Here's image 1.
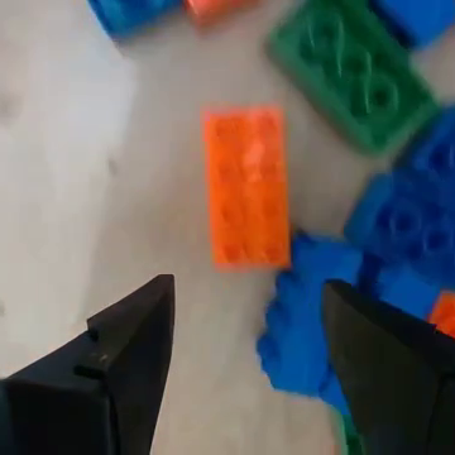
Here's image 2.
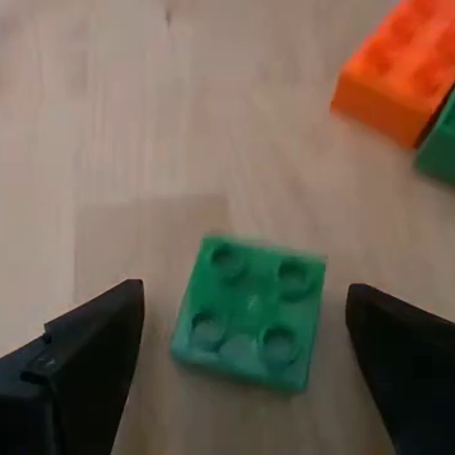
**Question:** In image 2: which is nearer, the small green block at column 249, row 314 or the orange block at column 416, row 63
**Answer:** small green block

